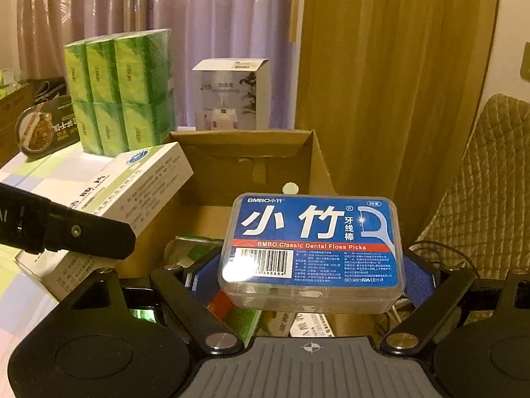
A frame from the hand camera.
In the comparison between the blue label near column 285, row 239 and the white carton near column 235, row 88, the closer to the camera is the blue label.
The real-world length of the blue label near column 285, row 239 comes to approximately 7 centimeters.
